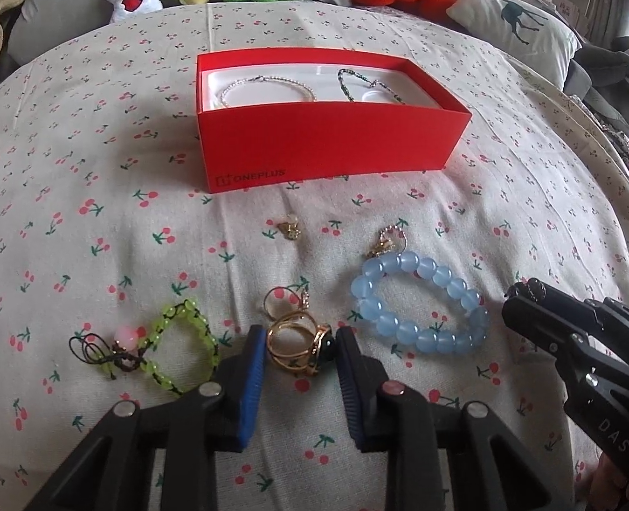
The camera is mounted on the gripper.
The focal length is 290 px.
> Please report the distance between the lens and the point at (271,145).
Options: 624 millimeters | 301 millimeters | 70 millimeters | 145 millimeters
145 millimeters
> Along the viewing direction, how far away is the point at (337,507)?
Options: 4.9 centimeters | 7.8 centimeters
7.8 centimeters
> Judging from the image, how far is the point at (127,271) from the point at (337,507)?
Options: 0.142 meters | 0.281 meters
0.142 meters
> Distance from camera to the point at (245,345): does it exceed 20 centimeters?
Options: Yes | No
No
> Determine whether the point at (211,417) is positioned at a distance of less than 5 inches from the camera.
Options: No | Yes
Yes
